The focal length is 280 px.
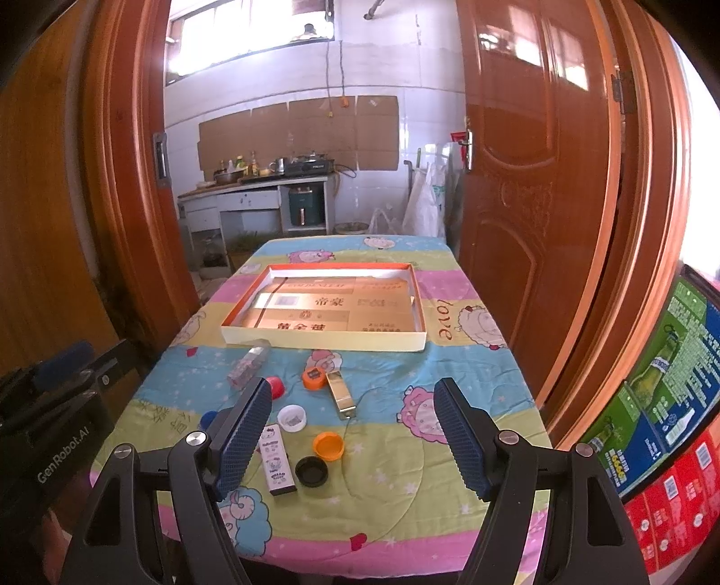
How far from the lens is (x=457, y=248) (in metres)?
1.702

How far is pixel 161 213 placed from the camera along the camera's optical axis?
14.31 inches

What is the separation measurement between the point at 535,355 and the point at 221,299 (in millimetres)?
801

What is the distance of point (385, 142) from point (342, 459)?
2.304 m

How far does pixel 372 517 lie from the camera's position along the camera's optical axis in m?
0.189

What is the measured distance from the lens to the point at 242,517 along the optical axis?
182 mm

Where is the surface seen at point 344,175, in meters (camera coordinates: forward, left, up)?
(2.086, 0.084, 1.079)

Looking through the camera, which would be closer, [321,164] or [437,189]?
[437,189]

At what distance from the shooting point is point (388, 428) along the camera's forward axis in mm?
272

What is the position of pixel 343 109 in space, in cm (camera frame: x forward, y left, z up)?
(183.7, 9.5, 161.7)

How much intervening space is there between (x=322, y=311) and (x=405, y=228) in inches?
57.63

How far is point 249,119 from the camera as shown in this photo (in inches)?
73.84

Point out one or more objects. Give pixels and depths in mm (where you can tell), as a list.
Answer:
- black cap (311, 470): 227 mm
- shallow cardboard tray (321, 341): 377 mm
- clear patterned tube (248, 367)
- cartoon sheep cloth (450, 359): 359 mm
- white patterned box (277, 459): 231 mm
- white cap (291, 417): 278 mm

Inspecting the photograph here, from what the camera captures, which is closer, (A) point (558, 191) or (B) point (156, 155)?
(B) point (156, 155)

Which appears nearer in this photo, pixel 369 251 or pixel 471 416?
pixel 471 416

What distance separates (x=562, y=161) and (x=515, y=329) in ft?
1.717

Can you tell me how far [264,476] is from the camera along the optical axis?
0.224 meters

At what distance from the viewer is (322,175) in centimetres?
167.1
